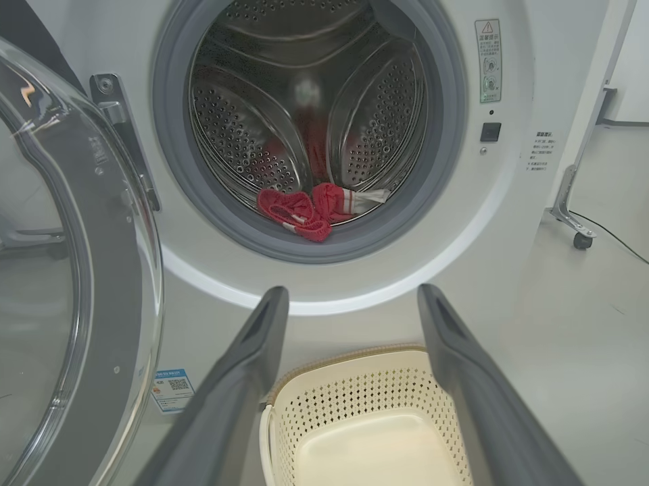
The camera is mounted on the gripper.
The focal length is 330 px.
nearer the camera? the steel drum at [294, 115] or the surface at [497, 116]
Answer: the surface at [497, 116]
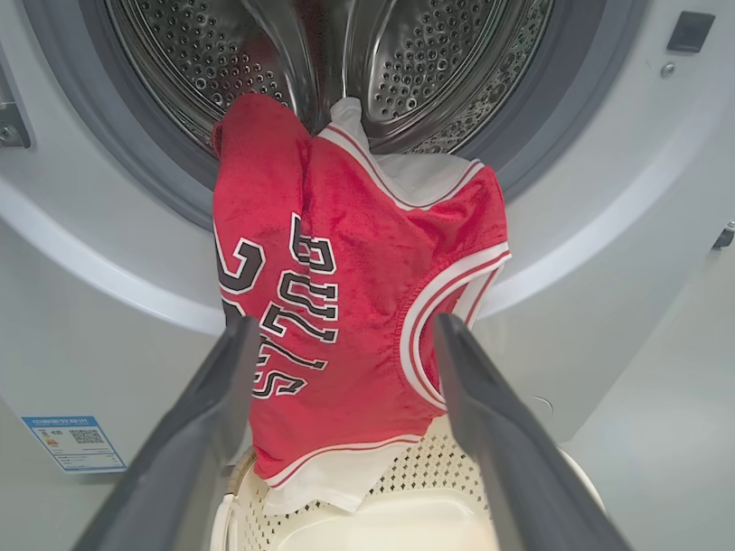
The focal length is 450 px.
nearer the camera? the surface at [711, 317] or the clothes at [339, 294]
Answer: the clothes at [339, 294]
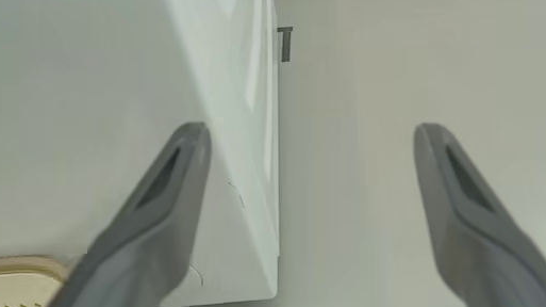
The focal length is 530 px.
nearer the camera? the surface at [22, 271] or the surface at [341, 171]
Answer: the surface at [22, 271]
